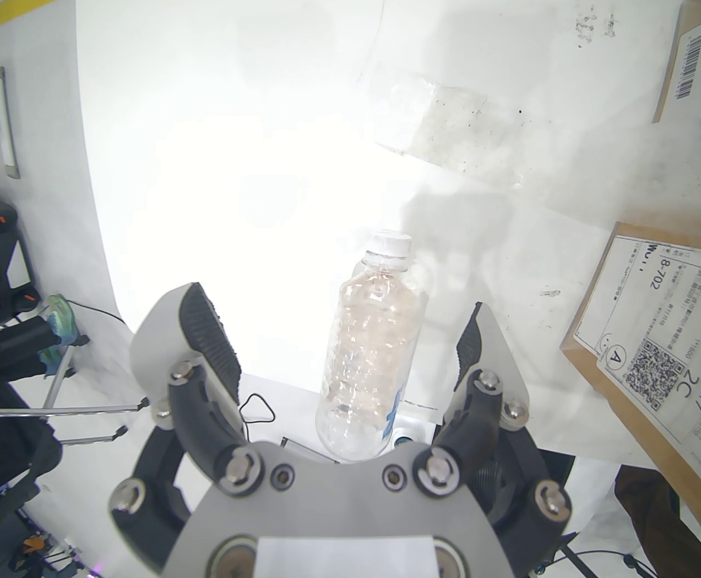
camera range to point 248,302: 25.4 cm.
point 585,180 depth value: 16.5 cm.
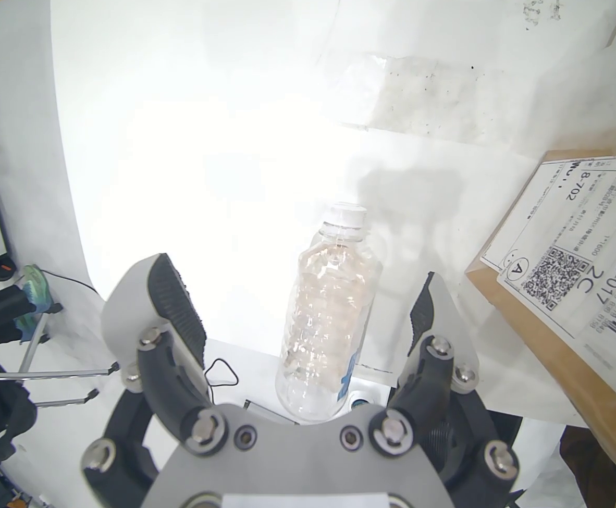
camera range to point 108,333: 8.0 cm.
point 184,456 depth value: 5.5 cm.
